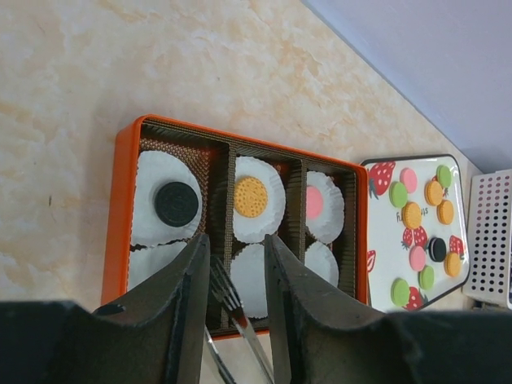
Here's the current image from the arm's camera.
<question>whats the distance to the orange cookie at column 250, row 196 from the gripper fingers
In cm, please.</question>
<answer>26.5 cm</answer>
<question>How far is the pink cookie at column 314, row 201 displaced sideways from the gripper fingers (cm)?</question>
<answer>10.6 cm right</answer>
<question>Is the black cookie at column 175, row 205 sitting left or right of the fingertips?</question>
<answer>left</answer>
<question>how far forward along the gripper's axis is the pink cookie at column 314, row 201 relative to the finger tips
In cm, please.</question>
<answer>22.1 cm</answer>
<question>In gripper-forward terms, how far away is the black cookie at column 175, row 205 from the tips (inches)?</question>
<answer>5.7 in</answer>
